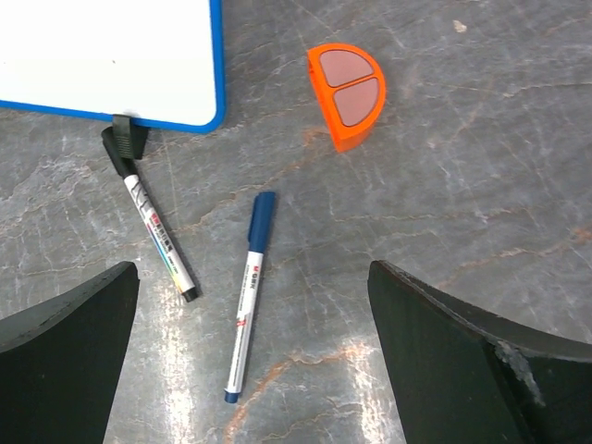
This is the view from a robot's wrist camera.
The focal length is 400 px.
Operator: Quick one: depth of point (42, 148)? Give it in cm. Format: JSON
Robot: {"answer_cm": 29.3}
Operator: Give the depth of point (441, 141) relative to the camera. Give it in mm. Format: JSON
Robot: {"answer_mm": 277}
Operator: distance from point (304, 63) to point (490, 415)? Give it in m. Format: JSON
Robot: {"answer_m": 0.261}
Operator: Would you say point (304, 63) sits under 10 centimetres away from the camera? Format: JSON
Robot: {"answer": false}
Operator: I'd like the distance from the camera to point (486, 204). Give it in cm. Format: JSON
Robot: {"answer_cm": 27.1}
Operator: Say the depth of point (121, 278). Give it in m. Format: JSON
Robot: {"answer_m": 0.124}
